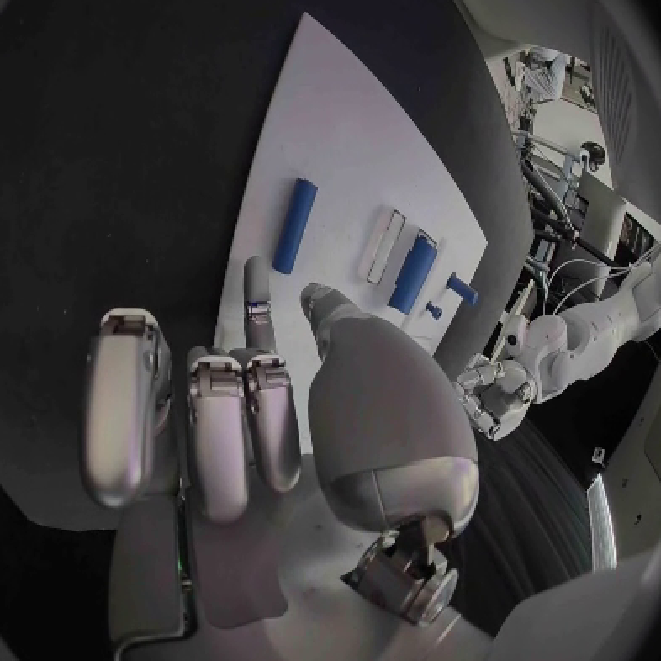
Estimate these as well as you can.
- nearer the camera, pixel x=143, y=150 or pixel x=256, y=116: pixel x=143, y=150
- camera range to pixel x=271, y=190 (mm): 128
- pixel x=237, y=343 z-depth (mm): 162
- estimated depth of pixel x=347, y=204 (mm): 163
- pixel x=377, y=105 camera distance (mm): 135
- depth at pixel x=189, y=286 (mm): 129
